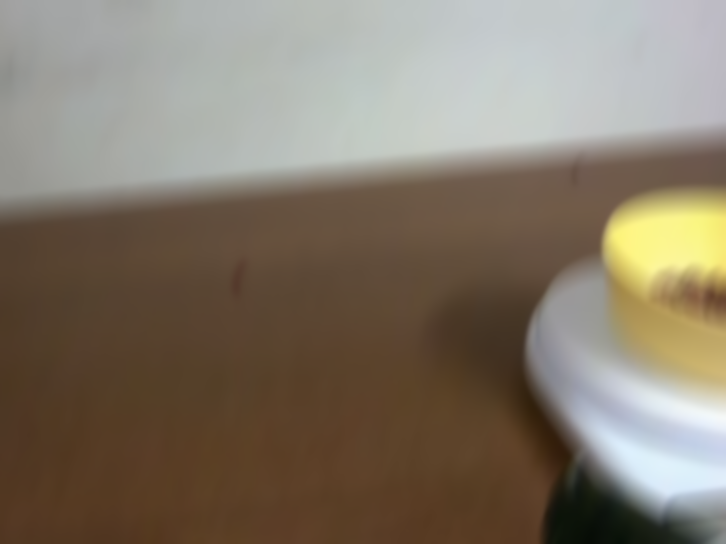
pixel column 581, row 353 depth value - 34 centimetres.
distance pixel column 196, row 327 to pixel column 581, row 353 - 23 centimetres.
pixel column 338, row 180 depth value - 62 centimetres.
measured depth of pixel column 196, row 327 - 42 centimetres.
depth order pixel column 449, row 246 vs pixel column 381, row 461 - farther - Pixel column 449, row 246.
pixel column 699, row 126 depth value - 69 centimetres.
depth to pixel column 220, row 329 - 41 centimetres.
